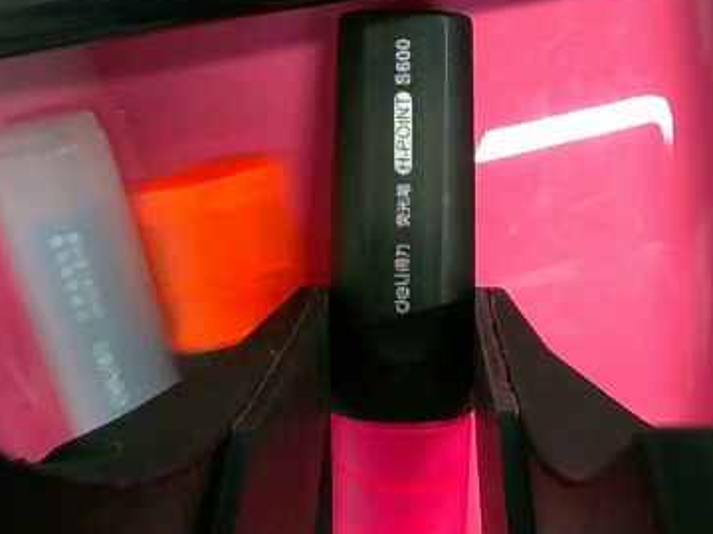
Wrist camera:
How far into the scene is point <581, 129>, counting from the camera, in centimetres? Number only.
14.9

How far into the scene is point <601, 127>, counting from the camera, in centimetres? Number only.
14.8

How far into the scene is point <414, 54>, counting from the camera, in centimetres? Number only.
12.6

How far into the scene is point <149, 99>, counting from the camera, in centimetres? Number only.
14.6

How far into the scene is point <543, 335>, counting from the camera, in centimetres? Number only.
16.5

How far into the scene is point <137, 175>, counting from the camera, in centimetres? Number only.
15.1

